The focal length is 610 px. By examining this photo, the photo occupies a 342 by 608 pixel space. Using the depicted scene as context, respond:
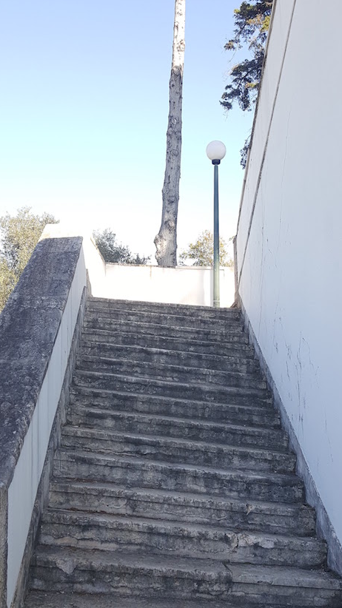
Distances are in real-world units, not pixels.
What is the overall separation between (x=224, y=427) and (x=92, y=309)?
2.41 metres

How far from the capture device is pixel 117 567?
339 cm

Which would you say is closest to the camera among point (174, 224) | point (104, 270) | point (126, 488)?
point (126, 488)

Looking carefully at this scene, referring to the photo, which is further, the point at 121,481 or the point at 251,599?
the point at 121,481

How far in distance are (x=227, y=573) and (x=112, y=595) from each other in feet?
2.10

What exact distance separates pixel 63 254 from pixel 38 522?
2.49 meters

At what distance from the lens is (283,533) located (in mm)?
3943

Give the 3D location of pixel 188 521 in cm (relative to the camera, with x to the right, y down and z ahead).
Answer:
(11, 138, 390)

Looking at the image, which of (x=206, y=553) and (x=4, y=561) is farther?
(x=206, y=553)

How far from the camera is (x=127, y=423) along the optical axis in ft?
15.5

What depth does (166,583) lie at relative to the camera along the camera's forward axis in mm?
3403

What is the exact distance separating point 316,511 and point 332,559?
38 centimetres

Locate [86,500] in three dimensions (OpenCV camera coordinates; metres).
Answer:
(-0.54, 1.25, 3.91)

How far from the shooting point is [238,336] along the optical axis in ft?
22.3

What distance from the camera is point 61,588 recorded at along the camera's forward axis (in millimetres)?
3323

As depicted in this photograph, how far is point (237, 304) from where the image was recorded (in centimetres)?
806

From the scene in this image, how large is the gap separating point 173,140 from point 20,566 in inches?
400

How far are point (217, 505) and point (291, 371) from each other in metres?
1.30

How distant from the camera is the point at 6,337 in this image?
3.87 m

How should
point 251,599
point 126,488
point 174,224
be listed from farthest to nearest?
point 174,224
point 126,488
point 251,599

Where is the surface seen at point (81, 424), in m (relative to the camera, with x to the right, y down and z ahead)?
(-0.68, 0.92, 4.67)

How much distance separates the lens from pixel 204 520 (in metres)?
3.92

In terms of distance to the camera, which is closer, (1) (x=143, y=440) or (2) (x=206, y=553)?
(2) (x=206, y=553)
